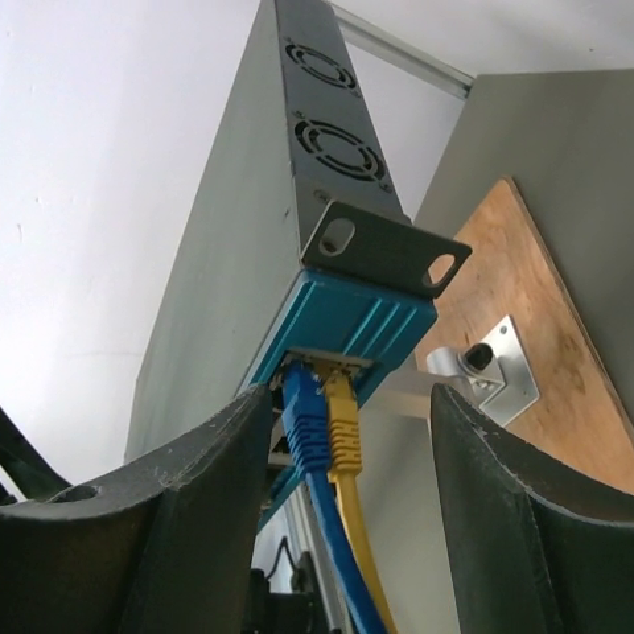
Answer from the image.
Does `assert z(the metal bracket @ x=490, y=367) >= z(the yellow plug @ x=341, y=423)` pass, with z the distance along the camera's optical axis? yes
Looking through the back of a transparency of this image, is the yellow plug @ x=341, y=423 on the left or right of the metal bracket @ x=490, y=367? right
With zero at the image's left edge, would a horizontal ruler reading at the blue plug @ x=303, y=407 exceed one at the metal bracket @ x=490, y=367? no
